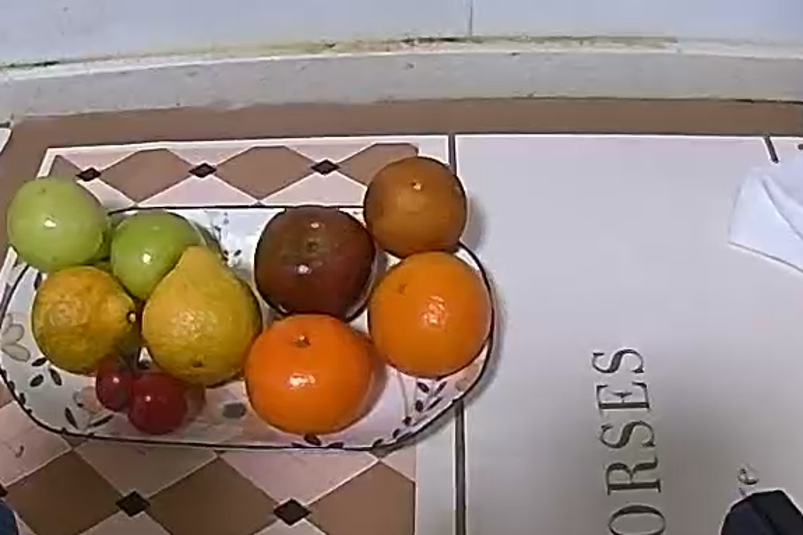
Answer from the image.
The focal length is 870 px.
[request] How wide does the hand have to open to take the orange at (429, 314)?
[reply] 61 mm
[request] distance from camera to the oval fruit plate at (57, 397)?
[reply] 450 mm
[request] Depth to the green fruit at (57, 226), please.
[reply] 459 mm
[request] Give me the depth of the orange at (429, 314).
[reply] 416 mm
